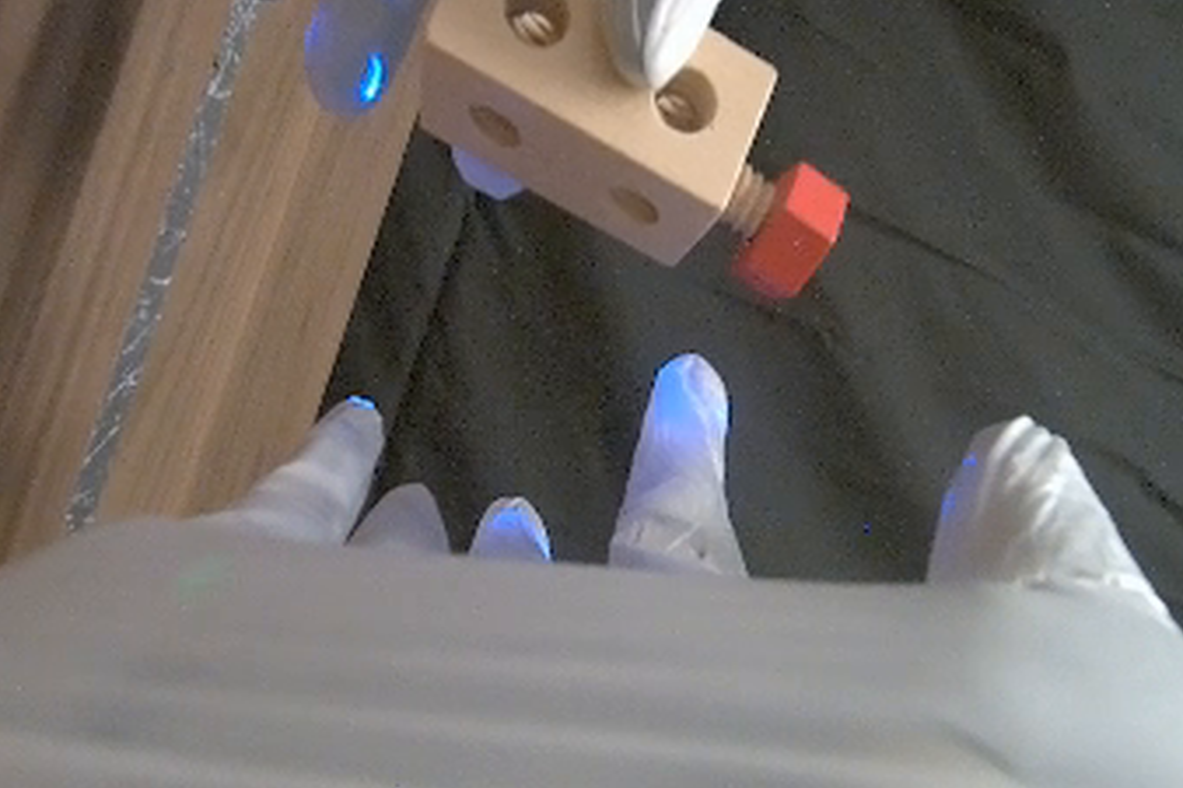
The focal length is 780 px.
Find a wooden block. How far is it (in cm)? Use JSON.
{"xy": [621, 148], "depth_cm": 13.4}
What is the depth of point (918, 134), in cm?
59.5
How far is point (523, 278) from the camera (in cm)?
55.3
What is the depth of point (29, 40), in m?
0.187
